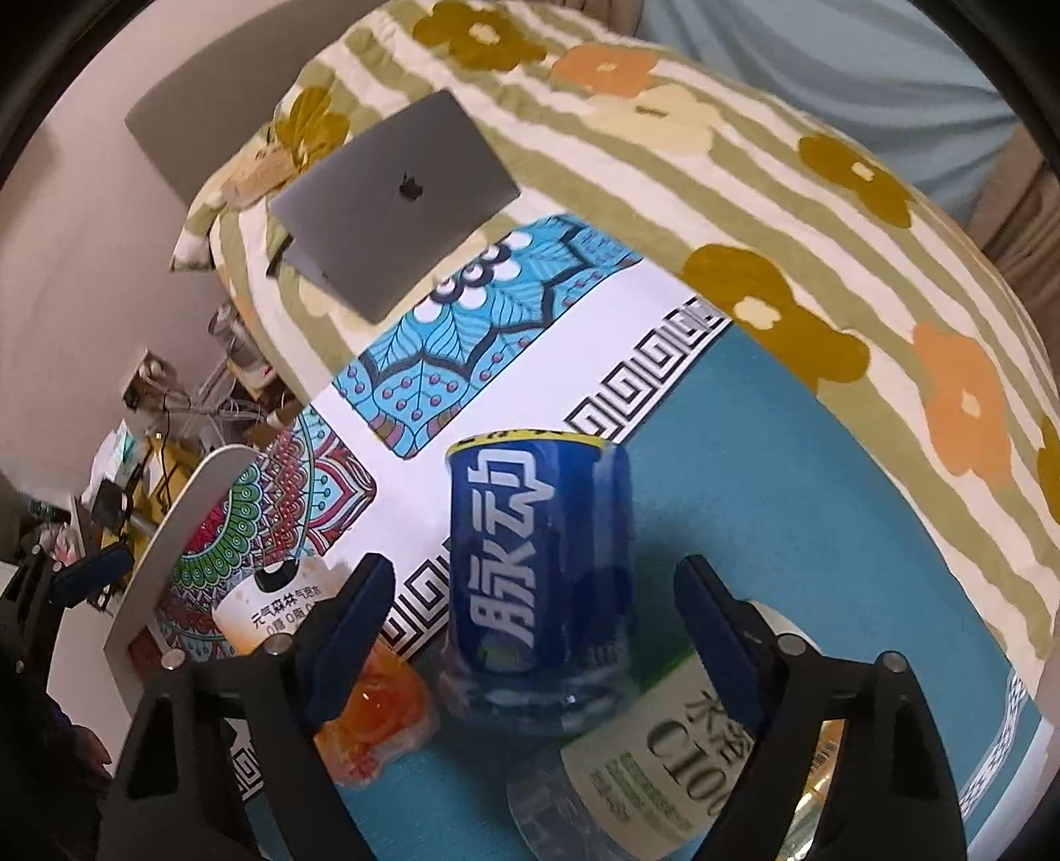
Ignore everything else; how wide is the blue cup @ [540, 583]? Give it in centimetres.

5.2cm

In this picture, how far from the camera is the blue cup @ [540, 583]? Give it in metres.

0.099m

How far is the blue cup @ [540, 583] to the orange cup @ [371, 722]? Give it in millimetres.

73mm

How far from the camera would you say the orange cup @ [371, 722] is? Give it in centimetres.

9.9cm

